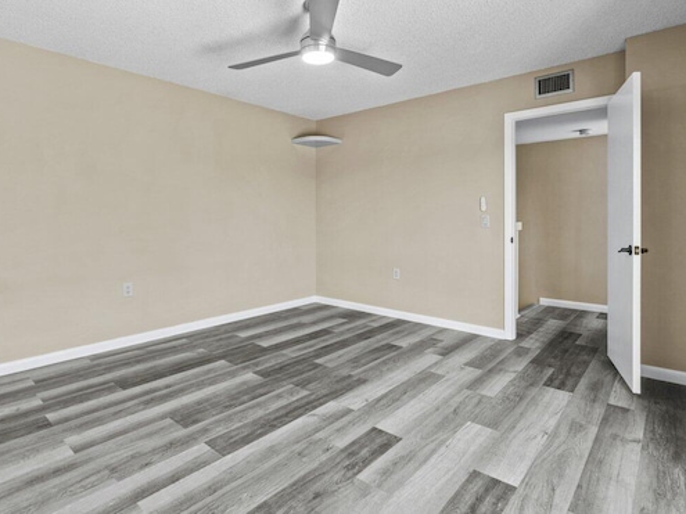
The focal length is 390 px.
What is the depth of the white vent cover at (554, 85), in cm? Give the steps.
Opposite edges: (534, 87), (574, 80)
Physical size ≈ 37.1 cm
Apparent size = √((574 - 534)² + (87 - 80)²) = 41 px
Distance = focal length · physical size / apparent size = 390 · 37.1 / 41 = 352.9 cm
